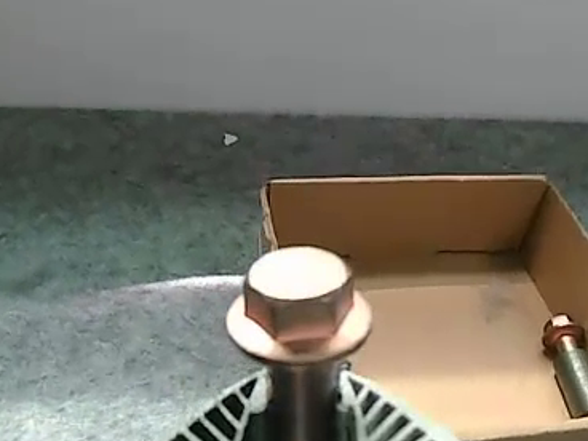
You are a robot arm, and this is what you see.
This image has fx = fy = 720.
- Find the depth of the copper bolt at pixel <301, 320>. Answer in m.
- ~0.104 meters
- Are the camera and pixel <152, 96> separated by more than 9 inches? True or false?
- true
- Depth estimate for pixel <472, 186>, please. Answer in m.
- ~0.373 meters
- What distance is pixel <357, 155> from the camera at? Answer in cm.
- ~47.1 centimeters
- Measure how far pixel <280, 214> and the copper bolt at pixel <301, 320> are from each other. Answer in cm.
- ~25.7 centimeters
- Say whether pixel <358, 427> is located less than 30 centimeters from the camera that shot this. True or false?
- true
